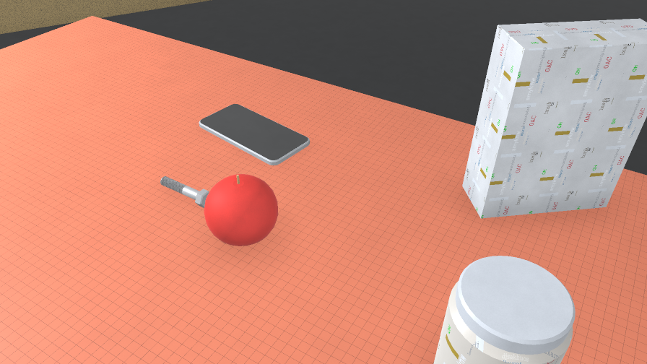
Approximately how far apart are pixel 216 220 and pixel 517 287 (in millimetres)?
291

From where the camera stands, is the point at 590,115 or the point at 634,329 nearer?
the point at 634,329

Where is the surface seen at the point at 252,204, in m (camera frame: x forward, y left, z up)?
(0.523, 0.071, -0.023)

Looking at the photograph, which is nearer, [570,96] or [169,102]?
[570,96]

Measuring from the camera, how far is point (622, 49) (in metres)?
0.49

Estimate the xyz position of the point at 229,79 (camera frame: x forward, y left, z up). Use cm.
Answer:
(87.9, 15.9, 17.4)

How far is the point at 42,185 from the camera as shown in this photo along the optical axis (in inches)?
25.38

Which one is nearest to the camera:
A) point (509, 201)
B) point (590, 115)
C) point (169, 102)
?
point (590, 115)

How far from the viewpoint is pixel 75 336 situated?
471mm

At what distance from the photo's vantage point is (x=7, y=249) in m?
0.56

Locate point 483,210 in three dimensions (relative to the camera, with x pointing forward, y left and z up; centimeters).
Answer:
(59.6, -18.3, -3.3)

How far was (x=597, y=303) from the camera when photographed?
1.663 feet

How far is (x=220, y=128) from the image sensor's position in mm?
738

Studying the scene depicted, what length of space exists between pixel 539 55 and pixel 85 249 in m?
0.50

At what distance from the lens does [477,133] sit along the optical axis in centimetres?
59.3

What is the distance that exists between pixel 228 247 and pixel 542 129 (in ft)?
1.16

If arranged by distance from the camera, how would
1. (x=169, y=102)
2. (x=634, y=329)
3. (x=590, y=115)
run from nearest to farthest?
(x=634, y=329), (x=590, y=115), (x=169, y=102)

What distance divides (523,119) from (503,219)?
5.21 inches

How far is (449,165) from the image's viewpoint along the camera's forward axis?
2.253 ft

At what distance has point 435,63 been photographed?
2.35m

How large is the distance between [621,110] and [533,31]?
0.13 m

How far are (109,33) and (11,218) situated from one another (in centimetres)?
55.3

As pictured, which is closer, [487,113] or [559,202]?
[487,113]
